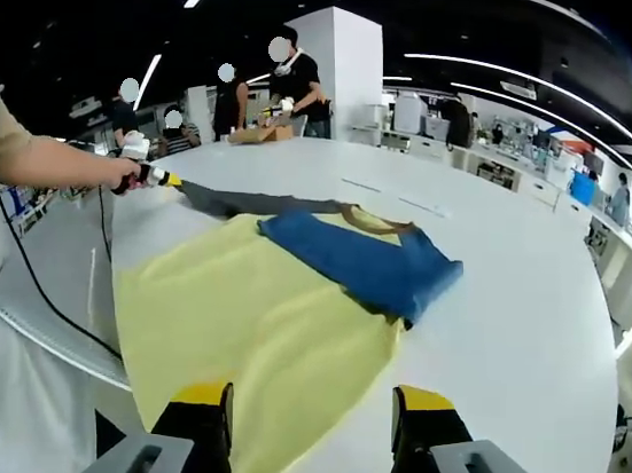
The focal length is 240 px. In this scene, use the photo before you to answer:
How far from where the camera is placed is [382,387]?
0.163m

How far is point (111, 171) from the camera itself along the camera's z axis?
372mm

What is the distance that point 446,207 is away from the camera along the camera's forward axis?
1.633 feet

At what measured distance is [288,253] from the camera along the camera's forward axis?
33.2 centimetres

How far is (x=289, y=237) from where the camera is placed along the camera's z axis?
0.362 meters

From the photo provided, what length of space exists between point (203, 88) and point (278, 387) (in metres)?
6.788

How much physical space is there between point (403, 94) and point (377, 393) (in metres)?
2.752

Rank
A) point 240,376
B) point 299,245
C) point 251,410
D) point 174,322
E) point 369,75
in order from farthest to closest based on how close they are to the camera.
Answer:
point 369,75 → point 299,245 → point 174,322 → point 240,376 → point 251,410

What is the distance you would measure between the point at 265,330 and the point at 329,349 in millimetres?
65

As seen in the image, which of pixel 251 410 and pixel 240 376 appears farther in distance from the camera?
pixel 240 376

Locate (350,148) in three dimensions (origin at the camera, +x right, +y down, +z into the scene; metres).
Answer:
(0.161, -0.416, 1.078)

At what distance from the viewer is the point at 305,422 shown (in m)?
0.138

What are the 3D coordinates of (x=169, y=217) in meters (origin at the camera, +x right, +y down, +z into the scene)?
(-0.330, -0.054, 0.478)

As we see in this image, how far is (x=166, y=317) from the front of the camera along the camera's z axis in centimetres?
22.6

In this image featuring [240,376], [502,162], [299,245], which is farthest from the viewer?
[502,162]

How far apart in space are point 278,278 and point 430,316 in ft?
0.597

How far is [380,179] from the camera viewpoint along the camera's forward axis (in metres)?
0.656

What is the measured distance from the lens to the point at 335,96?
9.030 feet

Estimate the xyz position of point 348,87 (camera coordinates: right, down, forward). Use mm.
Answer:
(440, -2022, 2804)

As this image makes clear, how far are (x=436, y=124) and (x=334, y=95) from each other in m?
1.356

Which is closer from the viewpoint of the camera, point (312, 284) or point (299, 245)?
point (312, 284)

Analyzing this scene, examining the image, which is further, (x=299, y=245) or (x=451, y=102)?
(x=451, y=102)

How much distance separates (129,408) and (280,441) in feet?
0.531
